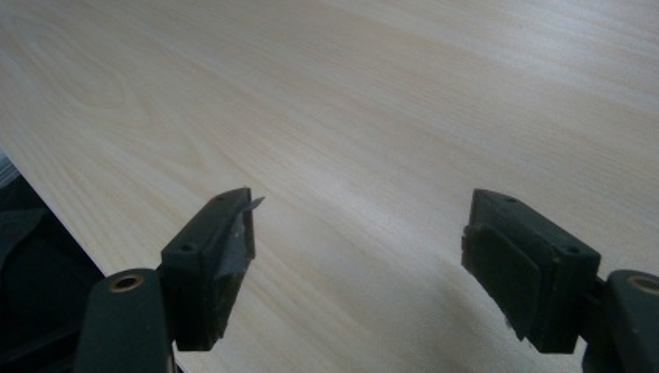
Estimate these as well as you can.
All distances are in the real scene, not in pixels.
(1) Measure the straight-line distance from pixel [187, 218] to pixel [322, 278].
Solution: Taking depth into account, pixel [187, 218] and pixel [322, 278] are 7.1 cm apart.
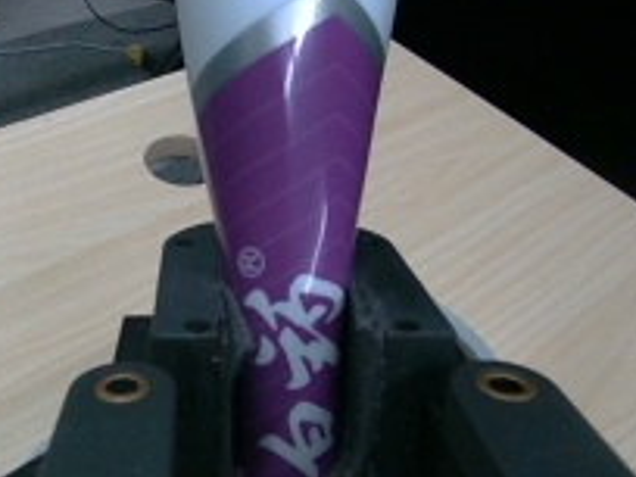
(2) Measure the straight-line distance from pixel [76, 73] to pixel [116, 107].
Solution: Taking depth into account, pixel [76, 73] and pixel [116, 107] are 117.8 cm apart.
